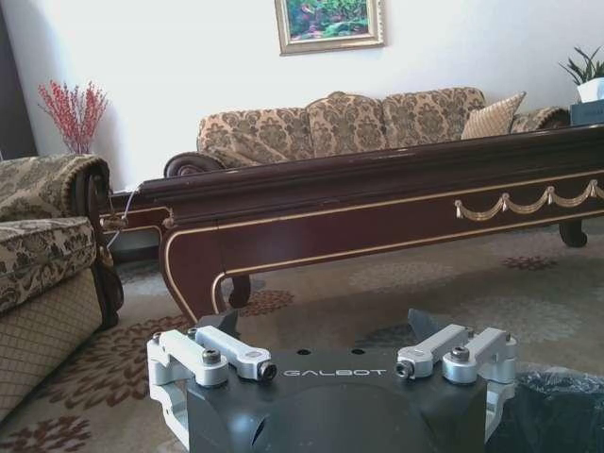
Operator: Which one is more distant from the lens: the point at (249, 314) or the point at (26, 356)?
Robot: point at (249, 314)
